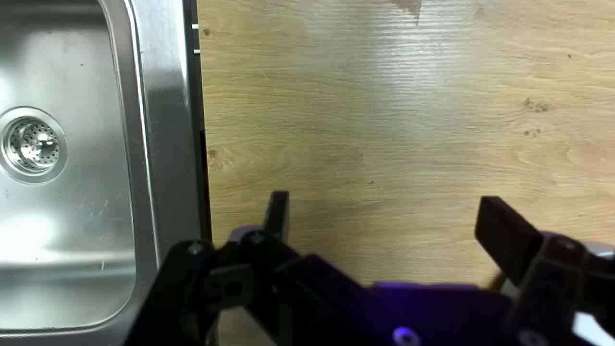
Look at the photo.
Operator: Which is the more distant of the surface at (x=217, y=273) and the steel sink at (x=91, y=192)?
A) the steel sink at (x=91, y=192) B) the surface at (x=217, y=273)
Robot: A
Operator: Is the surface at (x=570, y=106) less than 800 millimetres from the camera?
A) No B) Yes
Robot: B
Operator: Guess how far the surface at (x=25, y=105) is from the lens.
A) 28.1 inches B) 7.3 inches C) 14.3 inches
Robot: C
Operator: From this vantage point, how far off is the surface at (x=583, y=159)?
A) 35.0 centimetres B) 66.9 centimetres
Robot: A
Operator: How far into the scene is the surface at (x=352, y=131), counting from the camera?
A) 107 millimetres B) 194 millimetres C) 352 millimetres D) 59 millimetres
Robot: C
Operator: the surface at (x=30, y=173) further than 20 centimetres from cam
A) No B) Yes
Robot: B
